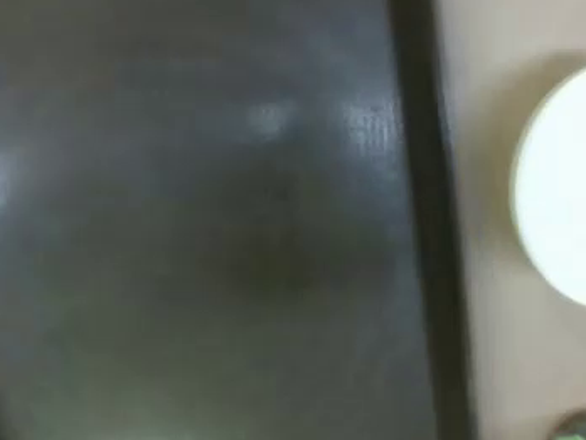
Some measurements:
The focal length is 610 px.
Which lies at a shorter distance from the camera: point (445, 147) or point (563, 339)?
point (445, 147)
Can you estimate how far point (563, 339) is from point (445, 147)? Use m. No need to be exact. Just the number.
0.13
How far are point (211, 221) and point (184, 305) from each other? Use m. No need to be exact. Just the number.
0.05
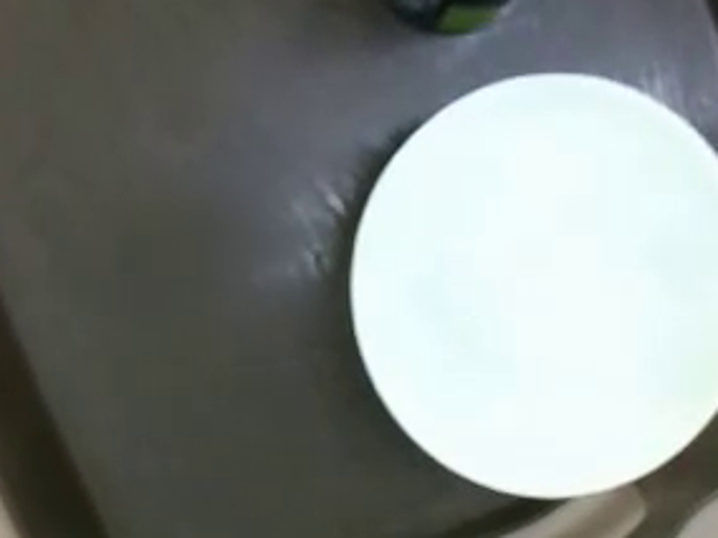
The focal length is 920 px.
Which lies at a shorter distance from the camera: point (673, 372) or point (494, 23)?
point (673, 372)
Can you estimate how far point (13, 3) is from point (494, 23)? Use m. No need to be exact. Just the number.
0.15
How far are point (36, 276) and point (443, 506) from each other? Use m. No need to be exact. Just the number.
0.15
